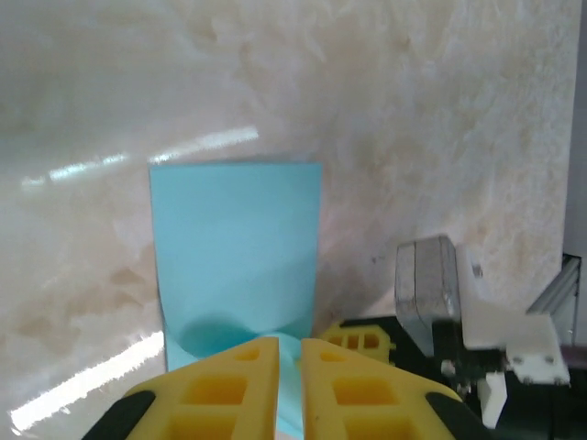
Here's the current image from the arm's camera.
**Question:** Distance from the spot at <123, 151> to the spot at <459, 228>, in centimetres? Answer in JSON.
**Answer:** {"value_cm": 30.6}

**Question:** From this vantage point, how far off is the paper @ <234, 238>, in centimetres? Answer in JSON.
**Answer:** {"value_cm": 19.0}

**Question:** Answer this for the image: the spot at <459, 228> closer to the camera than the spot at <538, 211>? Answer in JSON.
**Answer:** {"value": true}

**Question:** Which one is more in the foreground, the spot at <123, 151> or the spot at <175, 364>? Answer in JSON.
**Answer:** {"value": "spot at <123, 151>"}

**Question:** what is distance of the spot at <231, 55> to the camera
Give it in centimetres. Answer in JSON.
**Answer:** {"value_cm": 17.2}

